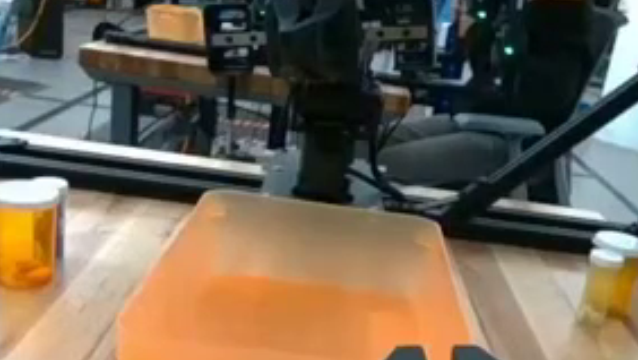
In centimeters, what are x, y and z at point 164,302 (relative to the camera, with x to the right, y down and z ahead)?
(-10.1, 8.1, 48.4)

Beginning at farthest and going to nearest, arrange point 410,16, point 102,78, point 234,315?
point 102,78 > point 410,16 > point 234,315

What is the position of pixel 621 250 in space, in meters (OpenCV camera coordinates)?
(0.267, 0.062, 0.625)

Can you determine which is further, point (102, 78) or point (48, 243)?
point (102, 78)

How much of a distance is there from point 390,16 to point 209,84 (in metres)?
1.326

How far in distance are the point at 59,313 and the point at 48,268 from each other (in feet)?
0.186

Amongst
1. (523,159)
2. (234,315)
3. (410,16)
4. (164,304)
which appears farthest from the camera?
(523,159)

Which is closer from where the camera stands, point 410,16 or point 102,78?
point 410,16

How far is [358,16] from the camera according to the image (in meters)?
0.619

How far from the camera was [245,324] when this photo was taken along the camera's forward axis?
540mm

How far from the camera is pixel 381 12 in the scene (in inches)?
25.39

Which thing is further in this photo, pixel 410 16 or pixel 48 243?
pixel 410 16

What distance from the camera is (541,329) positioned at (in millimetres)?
595

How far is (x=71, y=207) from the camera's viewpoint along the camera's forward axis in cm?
74.5

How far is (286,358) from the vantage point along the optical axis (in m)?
0.365

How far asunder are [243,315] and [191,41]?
168.3 centimetres

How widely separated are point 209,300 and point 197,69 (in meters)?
1.415

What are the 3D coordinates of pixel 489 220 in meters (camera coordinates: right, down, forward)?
(0.191, 0.046, 0.804)

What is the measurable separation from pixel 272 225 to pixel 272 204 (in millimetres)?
17

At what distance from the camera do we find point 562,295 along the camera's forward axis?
675mm

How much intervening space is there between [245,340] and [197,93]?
148.3cm

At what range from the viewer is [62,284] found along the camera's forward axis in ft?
1.876

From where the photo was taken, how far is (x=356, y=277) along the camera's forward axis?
0.622 m
